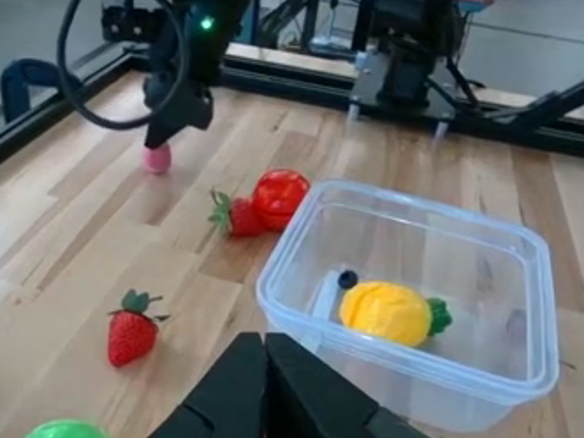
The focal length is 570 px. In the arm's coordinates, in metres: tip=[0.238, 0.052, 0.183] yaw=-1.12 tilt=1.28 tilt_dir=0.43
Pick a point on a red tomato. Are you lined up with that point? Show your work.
Red tomato: pixel (284, 187)
Spot straight below the gripper: below the picture
Gap right in the picture ~ 0.053 m
Gap up in the picture ~ 0.352 m
Picture right, in the arm's axes = (cos(yaw), sin(yaw)) = (cos(-1.12), sin(-1.12)) = (0.436, -0.900)
Picture up, in the arm's axes = (-sin(yaw), cos(yaw)) = (0.900, 0.436)
Move = gap right * picture right + gap up * picture up = 0.053 * (0.436, -0.900) + 0.352 * (0.900, 0.436) = (0.340, 0.106) m
Target = tip + move = (0.238, 0.052) + (0.340, 0.106) = (0.578, 0.158) m
Length of the move = sqrt(0.340**2 + 0.106**2) = 0.356 m
Lined up (within 0.02 m)? 0.356 >= 0.02, so no
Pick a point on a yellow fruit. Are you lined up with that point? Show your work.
Yellow fruit: pixel (386, 312)
Spot straight below the gripper: below the picture
Gap right in the picture ~ 0.107 m
Gap up in the picture ~ 0.204 m
Picture right, in the arm's axes = (cos(yaw), sin(yaw)) = (cos(-1.12), sin(-1.12)) = (0.436, -0.900)
Picture up, in the arm's axes = (-sin(yaw), cos(yaw)) = (0.900, 0.436)
Move = gap right * picture right + gap up * picture up = 0.107 * (0.436, -0.900) + 0.204 * (0.900, 0.436) = (0.230, -0.007) m
Target = tip + move = (0.238, 0.052) + (0.230, -0.007) = (0.468, 0.045) m
Length of the move = sqrt(0.230**2 + (-0.007)**2) = 0.230 m
Lined up (within 0.02 m)? 0.230 >= 0.02, so no
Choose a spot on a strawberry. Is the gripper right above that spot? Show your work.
Strawberry: pixel (132, 335)
Spot straight below the gripper: below the picture
Gap right in the picture ~ -0.057 m
Gap up in the picture ~ 0.188 m
Picture right, in the arm's axes = (cos(yaw), sin(yaw)) = (cos(-1.12), sin(-1.12)) = (0.436, -0.900)
Picture up, in the arm's axes = (-sin(yaw), cos(yaw)) = (0.900, 0.436)
Move = gap right * picture right + gap up * picture up = -0.057 * (0.436, -0.900) + 0.188 * (0.900, 0.436) = (0.144, 0.133) m
Target = tip + move = (0.238, 0.052) + (0.144, 0.133) = (0.382, 0.185) m
Length of the move = sqrt(0.144**2 + 0.133**2) = 0.196 m
Lined up (within 0.02 m)? 0.196 >= 0.02, so no
